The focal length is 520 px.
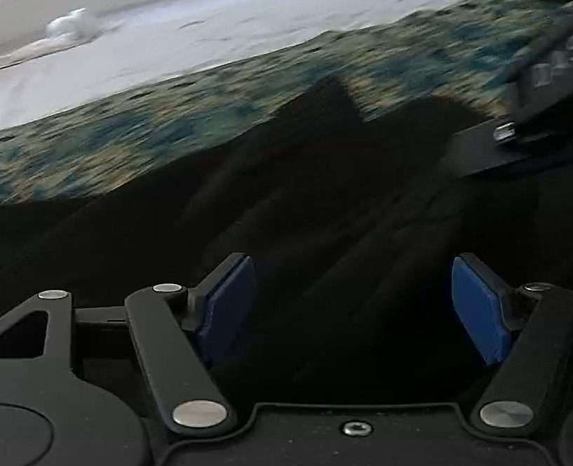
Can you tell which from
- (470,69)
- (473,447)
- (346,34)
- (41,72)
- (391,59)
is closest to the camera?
(473,447)

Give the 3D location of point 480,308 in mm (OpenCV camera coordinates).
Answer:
(42, 18, 110)

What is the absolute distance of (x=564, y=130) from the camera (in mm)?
124

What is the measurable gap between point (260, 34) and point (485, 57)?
40.7 centimetres

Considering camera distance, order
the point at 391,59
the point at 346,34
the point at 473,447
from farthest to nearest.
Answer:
the point at 346,34
the point at 391,59
the point at 473,447

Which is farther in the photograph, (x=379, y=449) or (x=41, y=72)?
(x=41, y=72)

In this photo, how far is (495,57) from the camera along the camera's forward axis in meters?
0.465

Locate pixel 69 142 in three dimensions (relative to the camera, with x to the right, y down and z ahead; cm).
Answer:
(-21.8, -8.1, 48.5)

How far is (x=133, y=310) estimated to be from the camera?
0.098m

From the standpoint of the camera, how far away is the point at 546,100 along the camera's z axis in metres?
0.115

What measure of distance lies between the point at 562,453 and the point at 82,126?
548 mm

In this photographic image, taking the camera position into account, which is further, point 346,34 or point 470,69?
point 346,34

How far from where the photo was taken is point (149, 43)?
91.7cm

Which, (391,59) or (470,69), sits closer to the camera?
(470,69)

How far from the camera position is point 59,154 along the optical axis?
1.510ft

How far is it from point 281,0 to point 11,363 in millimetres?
1109

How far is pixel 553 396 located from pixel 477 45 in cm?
52.7

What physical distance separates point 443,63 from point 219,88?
24.1cm

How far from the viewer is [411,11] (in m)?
0.710

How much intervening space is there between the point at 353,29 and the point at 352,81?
24.3cm

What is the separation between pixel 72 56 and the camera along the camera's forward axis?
3.209 feet

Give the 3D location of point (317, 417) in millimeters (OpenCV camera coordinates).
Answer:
(3, 25, 66)

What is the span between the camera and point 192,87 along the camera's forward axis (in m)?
0.578
